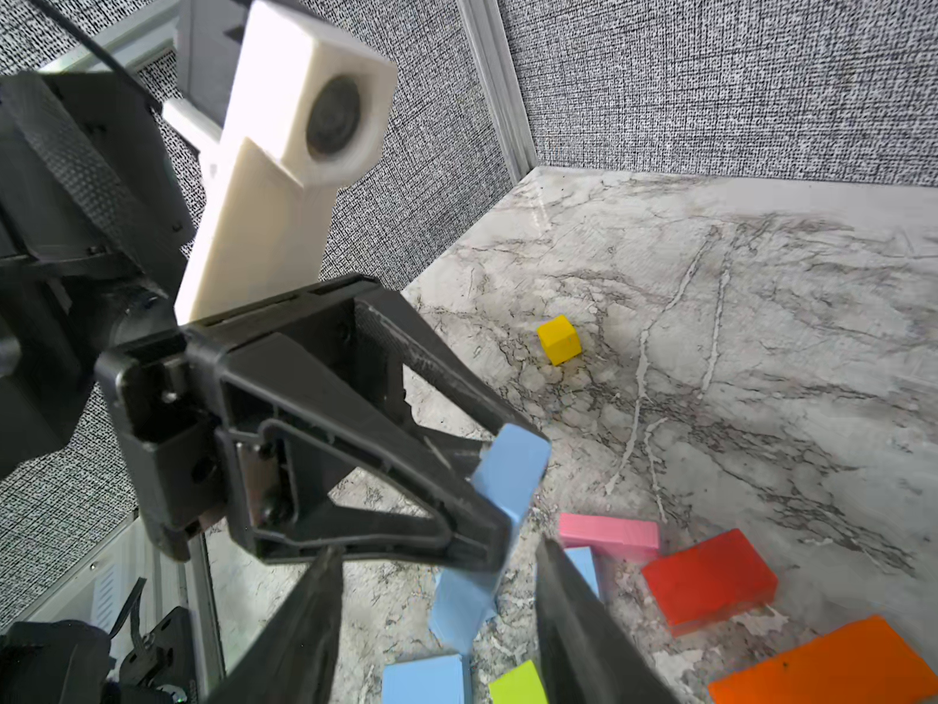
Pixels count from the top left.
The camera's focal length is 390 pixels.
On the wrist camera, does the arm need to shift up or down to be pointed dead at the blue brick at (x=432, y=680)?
down
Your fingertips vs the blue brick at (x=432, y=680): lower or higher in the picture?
higher
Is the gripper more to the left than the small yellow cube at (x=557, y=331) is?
yes
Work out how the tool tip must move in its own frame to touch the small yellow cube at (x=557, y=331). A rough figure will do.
right 12 cm / down 8 cm / forward 30 cm
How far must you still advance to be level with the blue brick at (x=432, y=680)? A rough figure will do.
8 cm
